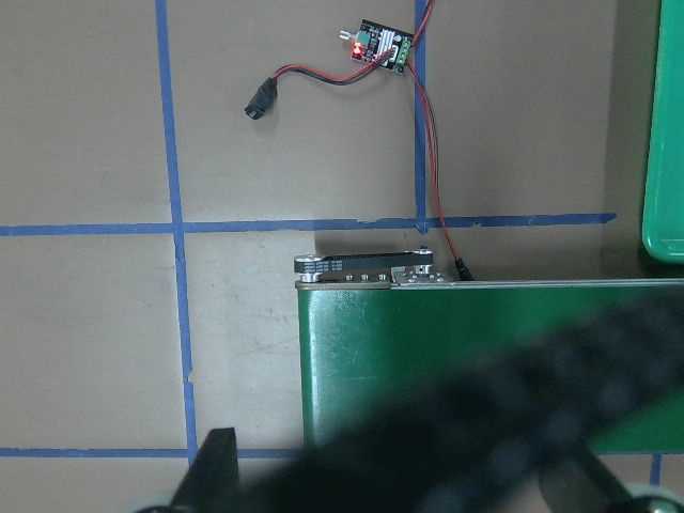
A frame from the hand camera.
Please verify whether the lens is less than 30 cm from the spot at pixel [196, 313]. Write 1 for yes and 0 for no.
0

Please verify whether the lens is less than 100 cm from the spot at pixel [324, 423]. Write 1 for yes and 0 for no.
1

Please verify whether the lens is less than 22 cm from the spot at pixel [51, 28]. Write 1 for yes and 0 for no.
0

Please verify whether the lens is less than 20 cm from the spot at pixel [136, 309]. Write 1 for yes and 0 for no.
0

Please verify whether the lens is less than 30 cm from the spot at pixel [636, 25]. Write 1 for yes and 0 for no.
0

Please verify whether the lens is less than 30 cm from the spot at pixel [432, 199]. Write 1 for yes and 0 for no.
0

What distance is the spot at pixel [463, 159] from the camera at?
around 47.2 cm

